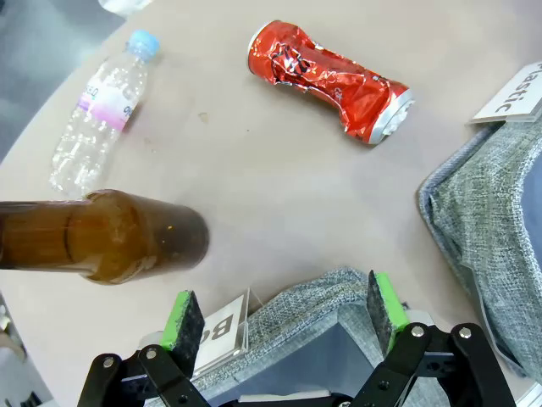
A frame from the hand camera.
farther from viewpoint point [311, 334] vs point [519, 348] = Point [311, 334]
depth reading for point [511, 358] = 16.3 centimetres
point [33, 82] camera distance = 53.2 centimetres
